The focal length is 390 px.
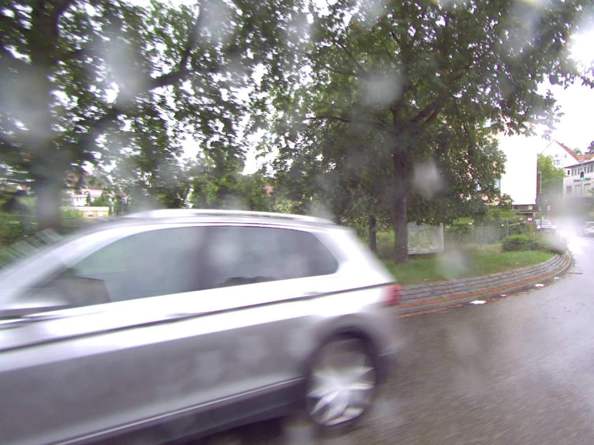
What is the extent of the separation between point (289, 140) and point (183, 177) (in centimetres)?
357

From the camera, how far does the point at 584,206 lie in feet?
233

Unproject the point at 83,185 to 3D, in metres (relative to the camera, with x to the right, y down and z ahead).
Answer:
(-6.01, -1.01, 11.04)

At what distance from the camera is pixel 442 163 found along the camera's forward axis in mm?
14833

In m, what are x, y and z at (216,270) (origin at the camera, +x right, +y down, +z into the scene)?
(-0.59, 0.34, 2.85)

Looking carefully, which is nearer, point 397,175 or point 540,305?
point 540,305

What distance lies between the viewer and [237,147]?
10595mm

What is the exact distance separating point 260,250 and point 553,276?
13727 millimetres

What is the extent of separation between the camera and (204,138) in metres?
10.3

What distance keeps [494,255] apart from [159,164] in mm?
12166

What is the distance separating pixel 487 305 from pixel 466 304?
43 centimetres

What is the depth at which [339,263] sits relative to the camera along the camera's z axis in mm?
3114

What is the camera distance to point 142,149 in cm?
1117

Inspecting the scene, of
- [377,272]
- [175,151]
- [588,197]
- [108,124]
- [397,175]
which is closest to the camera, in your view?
[377,272]

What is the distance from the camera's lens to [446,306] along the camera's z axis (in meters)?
8.08

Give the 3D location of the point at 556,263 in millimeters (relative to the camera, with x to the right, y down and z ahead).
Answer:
(10450, 1587, 15278)

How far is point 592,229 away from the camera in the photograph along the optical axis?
3626 centimetres

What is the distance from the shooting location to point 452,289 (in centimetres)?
898

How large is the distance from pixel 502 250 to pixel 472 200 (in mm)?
4801

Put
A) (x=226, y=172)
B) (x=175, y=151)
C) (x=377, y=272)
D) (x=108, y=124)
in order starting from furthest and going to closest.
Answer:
(x=226, y=172)
(x=175, y=151)
(x=108, y=124)
(x=377, y=272)

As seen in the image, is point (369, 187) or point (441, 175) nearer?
point (369, 187)

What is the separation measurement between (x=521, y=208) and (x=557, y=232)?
1263 centimetres

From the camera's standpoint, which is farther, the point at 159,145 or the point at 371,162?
the point at 159,145
